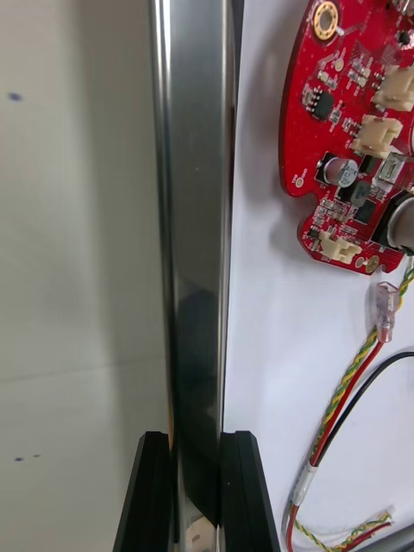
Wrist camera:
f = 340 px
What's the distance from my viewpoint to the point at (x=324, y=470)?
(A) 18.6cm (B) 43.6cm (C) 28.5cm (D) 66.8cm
A
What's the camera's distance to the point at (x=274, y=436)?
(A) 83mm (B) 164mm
B
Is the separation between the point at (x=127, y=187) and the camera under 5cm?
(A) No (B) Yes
A
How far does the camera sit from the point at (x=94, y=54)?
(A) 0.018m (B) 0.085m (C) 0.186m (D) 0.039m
B
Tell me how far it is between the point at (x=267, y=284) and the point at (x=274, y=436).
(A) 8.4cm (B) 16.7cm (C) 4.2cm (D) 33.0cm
A
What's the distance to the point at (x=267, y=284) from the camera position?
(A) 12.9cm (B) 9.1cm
A
